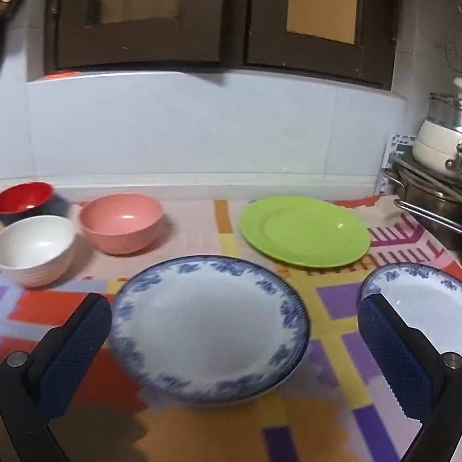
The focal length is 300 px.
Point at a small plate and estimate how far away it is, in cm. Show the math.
Location: (302, 231)
Edge pixels: (239, 221), (370, 242)
Size in the image = √((370 - 239)² + (242 - 221)²) = 133 px
Physical size ≈ 21.3 cm
Distance = focal length × physical size / size in the image = 300 × 21.3 / 133 = 48.0 cm
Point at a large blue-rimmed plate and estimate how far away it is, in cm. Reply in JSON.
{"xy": [204, 329], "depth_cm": 30.3}
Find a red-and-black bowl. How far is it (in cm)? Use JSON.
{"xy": [22, 201], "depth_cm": 44.1}
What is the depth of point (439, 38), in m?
0.473
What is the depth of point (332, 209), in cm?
53.9
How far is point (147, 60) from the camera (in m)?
0.440
